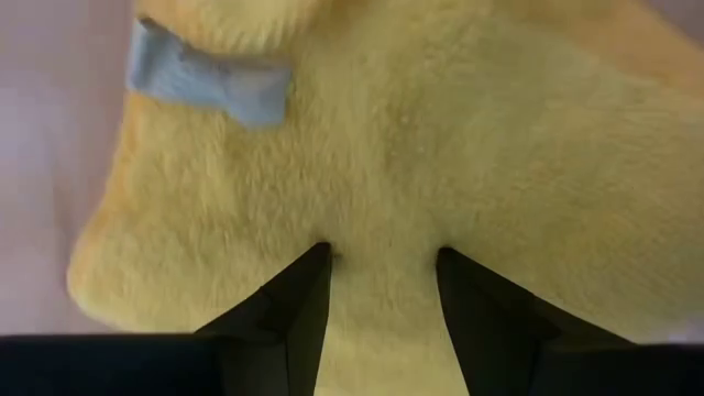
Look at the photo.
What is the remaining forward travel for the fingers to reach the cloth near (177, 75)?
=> Around 0.7 cm
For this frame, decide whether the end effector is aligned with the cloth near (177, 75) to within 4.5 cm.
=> No
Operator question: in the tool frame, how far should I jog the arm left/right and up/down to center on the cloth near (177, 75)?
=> Left 5.9 cm, up 5.3 cm
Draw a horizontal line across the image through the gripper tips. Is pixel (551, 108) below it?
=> No
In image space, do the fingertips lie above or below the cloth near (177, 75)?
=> Below
